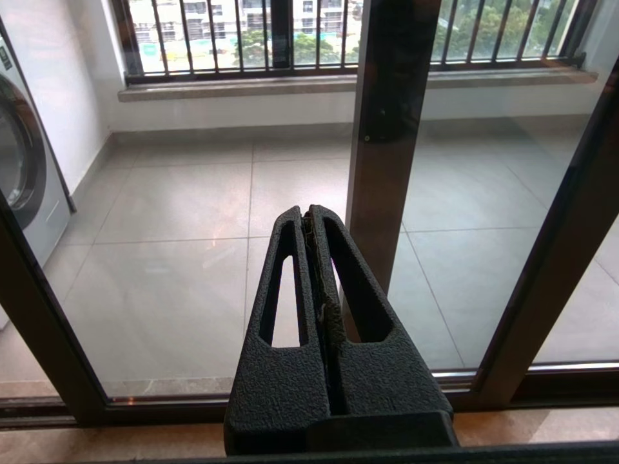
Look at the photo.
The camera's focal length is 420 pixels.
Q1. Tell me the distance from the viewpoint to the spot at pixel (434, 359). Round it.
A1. approximately 0.95 meters

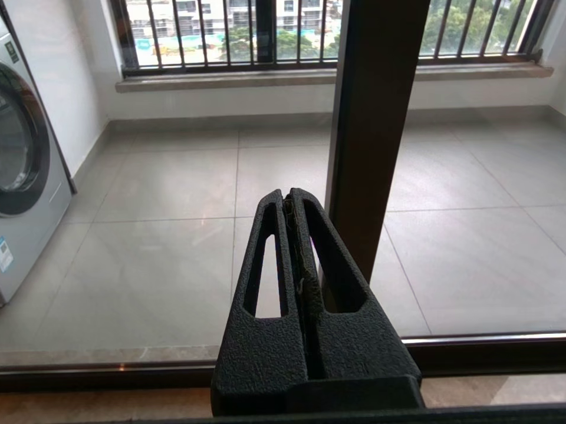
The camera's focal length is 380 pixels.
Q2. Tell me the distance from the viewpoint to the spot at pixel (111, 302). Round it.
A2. approximately 1.22 meters

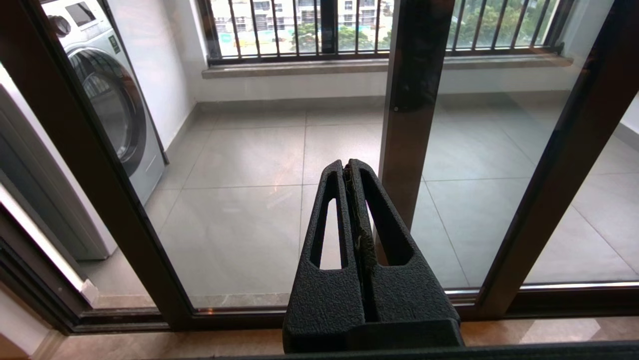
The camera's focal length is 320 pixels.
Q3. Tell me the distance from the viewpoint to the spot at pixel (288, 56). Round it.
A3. approximately 0.54 meters

